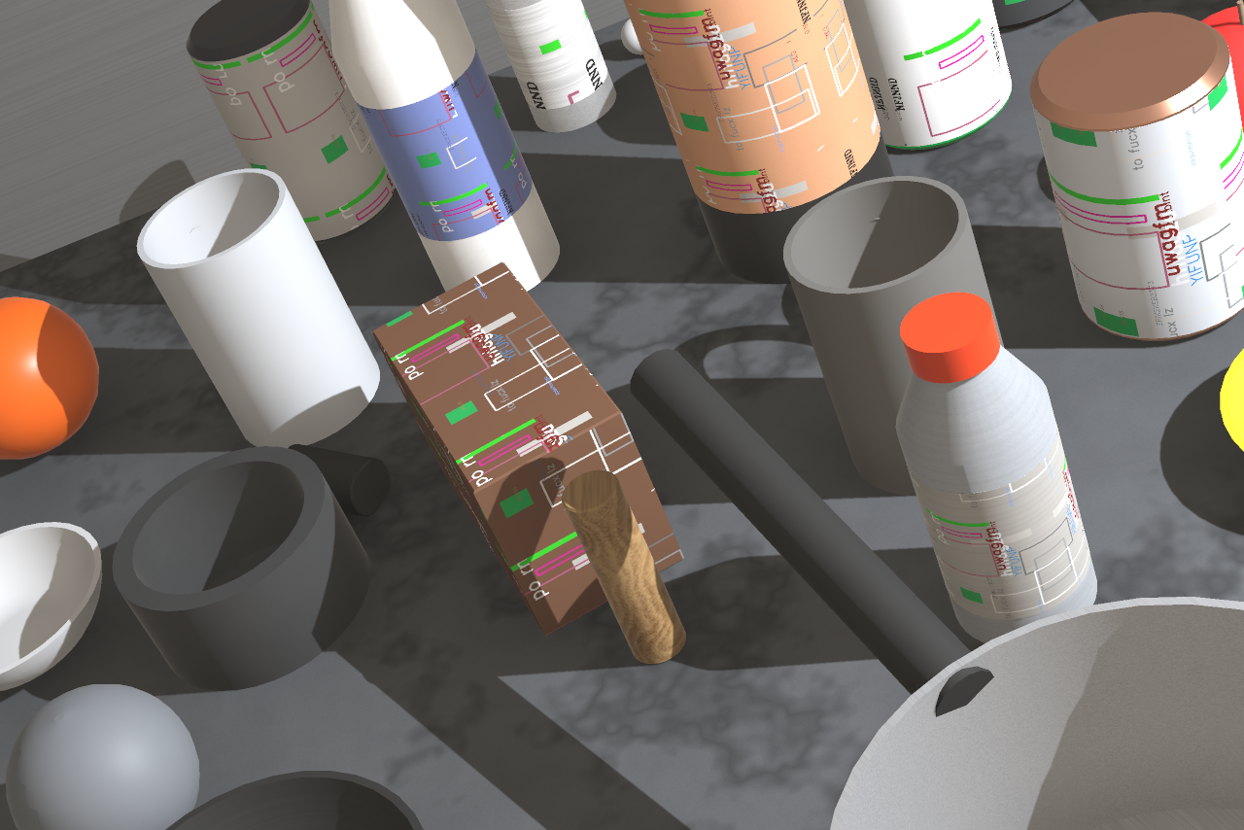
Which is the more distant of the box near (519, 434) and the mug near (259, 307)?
the mug
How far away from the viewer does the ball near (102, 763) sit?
29.7 in
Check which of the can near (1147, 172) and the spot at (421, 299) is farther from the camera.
the spot at (421, 299)
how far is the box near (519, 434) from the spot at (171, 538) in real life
7.5 in
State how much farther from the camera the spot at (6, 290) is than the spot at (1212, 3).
6.7 in
